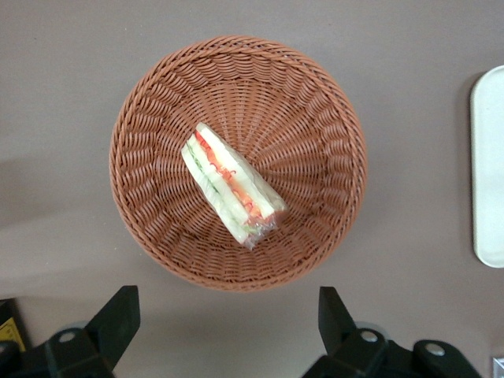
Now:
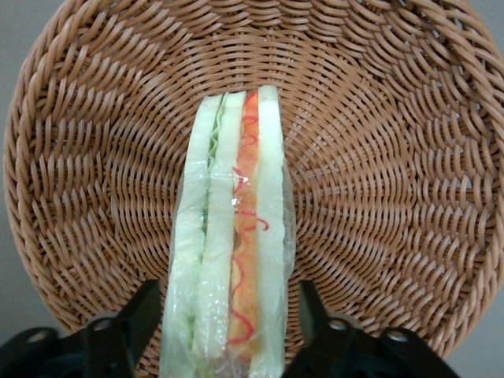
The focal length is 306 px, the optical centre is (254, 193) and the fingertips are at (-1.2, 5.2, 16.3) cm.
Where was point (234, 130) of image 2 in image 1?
[200, 151]
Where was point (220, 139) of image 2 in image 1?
[198, 159]
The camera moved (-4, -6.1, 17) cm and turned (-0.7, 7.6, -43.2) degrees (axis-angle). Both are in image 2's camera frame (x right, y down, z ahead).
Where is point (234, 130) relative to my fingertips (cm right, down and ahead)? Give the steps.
In image 1: (200, 151)
Lens distortion: small
Without the rotation = (200, 151) rotated by (0.7, -7.6, 43.2) degrees = (207, 105)
Shift in x = 207 − 234 = -27 px
Pixels from centre = 207 − 254 = -47 px
Depth = (focal length × move right − pixels from centre × move ahead) ÷ shift = (306 × (-4) − (-47) × 17) ÷ (-27) = (-1224 − (-799)) ÷ (-27) = -425 ÷ (-27) = 15.7 cm
Right of the camera = (x − centre x) × depth ÷ focal length = (234 − 254) × 15.7 ÷ 306 = -1.0 cm
Down from the camera = (y − centre y) × depth ÷ focal length = (130 − 193) × 15.7 ÷ 306 = -3.2 cm
From the fingertips = (right, down, depth) − fingertips = (-1.0, -3.2, 15.7) − (-1.2, 5.2, 16.3) = (0.2, -8.4, -0.6) cm
Between the fingers? no
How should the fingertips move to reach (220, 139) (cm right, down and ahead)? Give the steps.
In image 1: (198, 159)
Lens distortion: small
Without the rotation = (198, 159) rotated by (0.7, -7.6, 43.2) degrees = (200, 110)
Shift in y = 110 − 139 = -29 px
Pixels from centre = 110 − 193 = -83 px
Depth = (focal length × move down − pixels from centre × move ahead) ÷ shift = (306 × (-6.1) − (-83) × 17) ÷ (-29) = (-1866.6 − (-1411)) ÷ (-29) = -455.6 ÷ (-29) = 15.7 cm
Right of the camera = (x − centre x) × depth ÷ focal length = (220 − 254) × 15.7 ÷ 306 = -1.7 cm
Down from the camera = (y − centre y) × depth ÷ focal length = (139 − 193) × 15.7 ÷ 306 = -2.8 cm
From the fingertips = (right, down, depth) − fingertips = (-1.7, -2.8, 15.7) − (-1.2, 5.2, 16.3) = (-0.5, -8.0, -0.6) cm
Between the fingers? no
